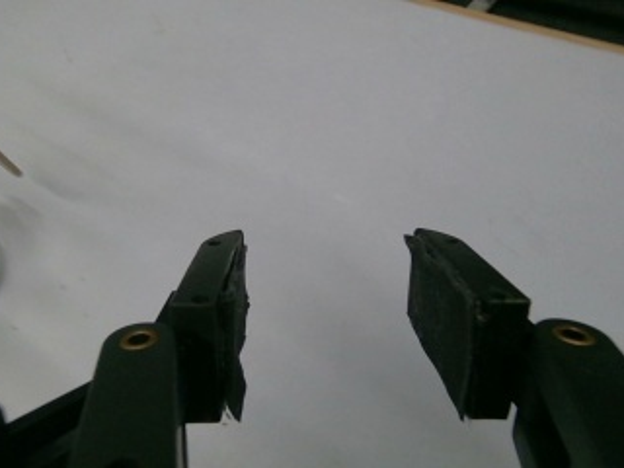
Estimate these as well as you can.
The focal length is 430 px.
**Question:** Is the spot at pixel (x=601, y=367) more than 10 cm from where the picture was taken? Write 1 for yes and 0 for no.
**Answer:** 0

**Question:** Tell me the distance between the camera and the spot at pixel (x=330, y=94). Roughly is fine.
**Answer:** 28 cm

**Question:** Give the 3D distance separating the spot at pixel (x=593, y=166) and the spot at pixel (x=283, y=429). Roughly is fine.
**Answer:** 21 cm

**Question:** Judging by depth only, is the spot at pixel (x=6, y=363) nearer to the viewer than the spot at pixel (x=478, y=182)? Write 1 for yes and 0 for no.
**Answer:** 1

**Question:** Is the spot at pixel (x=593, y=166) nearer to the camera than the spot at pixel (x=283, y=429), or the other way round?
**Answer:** the spot at pixel (x=283, y=429)

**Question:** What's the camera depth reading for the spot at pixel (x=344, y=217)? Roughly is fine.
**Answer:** 22 cm

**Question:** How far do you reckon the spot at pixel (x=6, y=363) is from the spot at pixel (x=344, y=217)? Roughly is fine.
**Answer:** 17 cm

